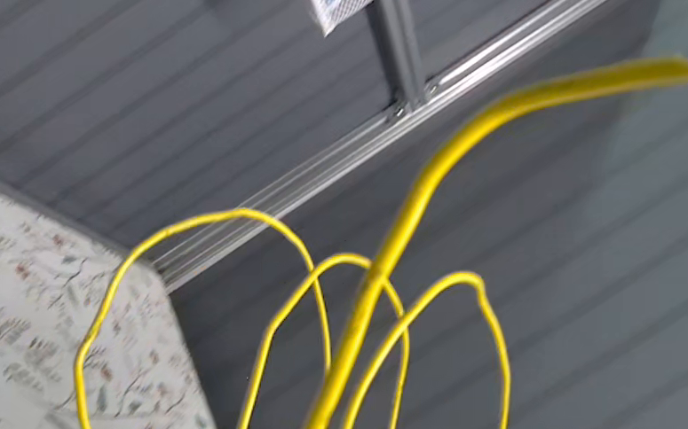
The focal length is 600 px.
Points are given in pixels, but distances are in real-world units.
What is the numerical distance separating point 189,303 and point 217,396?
13.8 cm

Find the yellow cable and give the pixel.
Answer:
[367,294]

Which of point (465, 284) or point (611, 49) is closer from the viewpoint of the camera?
point (465, 284)

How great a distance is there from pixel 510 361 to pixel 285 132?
39.5 cm

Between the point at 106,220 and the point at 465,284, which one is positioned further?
the point at 465,284

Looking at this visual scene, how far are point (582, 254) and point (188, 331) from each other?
555mm

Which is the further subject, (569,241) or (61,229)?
(569,241)

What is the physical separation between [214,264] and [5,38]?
48.7 centimetres

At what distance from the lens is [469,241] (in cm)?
83.4

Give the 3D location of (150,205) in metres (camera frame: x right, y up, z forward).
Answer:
(-0.265, 0.013, 0.791)

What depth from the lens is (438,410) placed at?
0.779m

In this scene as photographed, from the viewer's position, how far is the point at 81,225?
27.82 inches

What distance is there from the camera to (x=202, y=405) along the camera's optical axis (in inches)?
30.35

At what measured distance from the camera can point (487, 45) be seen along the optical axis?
2.916 ft

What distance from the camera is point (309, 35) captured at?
0.685m

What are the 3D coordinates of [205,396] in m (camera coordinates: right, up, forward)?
(-0.202, -0.240, 0.858)

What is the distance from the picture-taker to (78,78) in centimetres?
56.3

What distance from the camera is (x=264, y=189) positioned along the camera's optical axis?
0.902 metres
